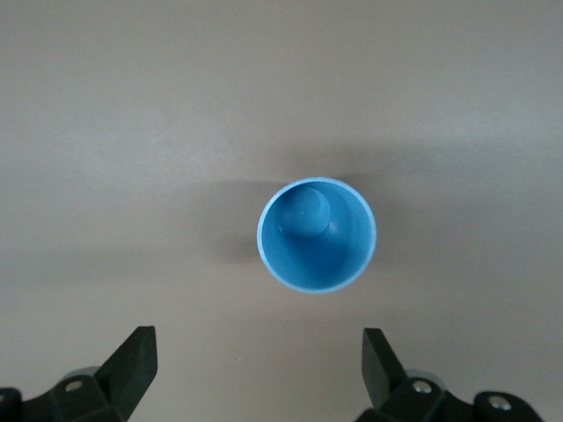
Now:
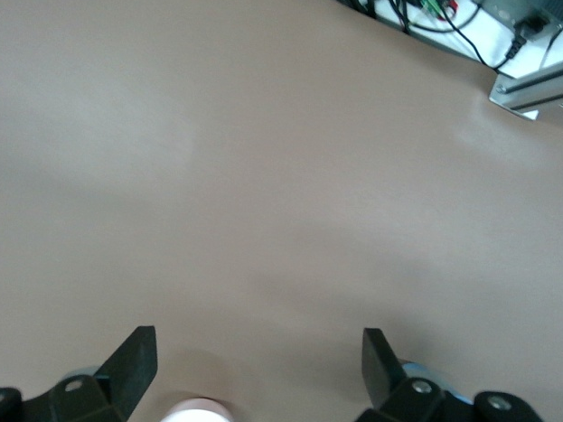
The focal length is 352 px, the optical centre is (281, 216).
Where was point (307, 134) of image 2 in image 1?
[511, 73]
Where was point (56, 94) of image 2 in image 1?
[160, 158]
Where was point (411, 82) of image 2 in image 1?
out of view
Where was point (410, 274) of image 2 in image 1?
out of view
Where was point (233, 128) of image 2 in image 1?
[406, 108]
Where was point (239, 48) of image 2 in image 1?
out of view
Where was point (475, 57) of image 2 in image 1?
out of view
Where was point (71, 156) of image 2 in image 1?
[210, 230]
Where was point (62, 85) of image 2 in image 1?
[164, 142]
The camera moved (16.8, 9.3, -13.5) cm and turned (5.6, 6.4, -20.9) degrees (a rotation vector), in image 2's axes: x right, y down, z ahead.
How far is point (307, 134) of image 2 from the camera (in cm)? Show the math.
In image 1: (511, 73)
Lens distortion: small
With the camera's turn undone = (511, 73) rotated by (-5.6, -6.4, 20.9) degrees = (481, 195)
Shift in x = 481 - 307 = 174 px
Pixels from centre = 481 - 281 = 200 px
Depth = (focal length · move right - pixels from centre · move ahead) / shift = (352 · 16.8 - 200 · (-13.5)) / 174 = (5913.6 - (-2700)) / 174 = 8613.6 / 174 = 49.5 cm
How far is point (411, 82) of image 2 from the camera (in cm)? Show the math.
In image 1: out of view, so can't triangulate
Depth by eye ≈ 49.7 cm
